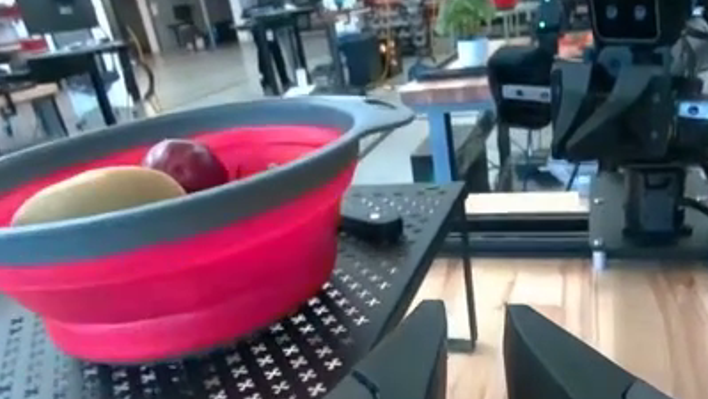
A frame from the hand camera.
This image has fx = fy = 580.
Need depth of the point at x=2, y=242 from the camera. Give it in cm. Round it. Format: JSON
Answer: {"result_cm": 20}
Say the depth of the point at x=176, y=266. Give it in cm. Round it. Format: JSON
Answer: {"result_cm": 21}
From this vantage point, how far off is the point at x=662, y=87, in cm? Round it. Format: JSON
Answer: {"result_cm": 33}
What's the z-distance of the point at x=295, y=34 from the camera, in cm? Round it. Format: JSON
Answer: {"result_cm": 512}
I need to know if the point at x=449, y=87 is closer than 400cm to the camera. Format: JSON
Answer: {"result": true}
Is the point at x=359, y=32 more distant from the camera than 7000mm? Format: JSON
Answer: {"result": false}
